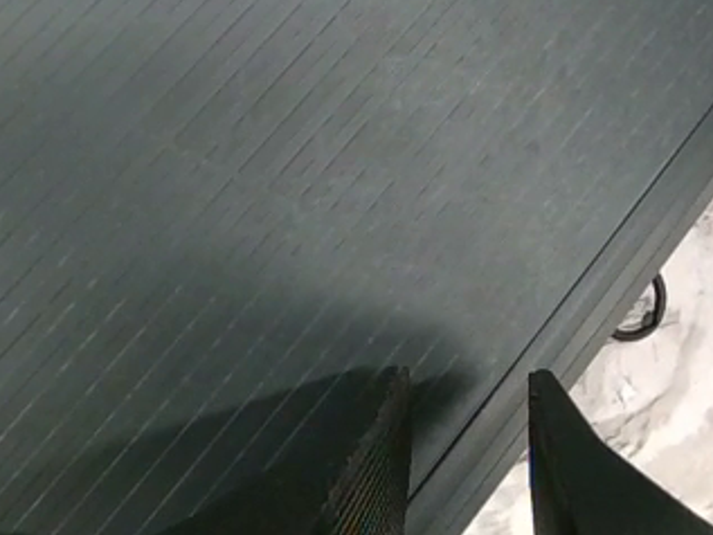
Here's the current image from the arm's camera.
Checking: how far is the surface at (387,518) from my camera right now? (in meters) 0.124
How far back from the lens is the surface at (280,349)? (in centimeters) 14.4
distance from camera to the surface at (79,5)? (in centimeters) 12.7
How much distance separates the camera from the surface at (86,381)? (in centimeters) 13.5
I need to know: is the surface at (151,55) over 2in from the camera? Yep.
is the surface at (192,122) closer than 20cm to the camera Yep.
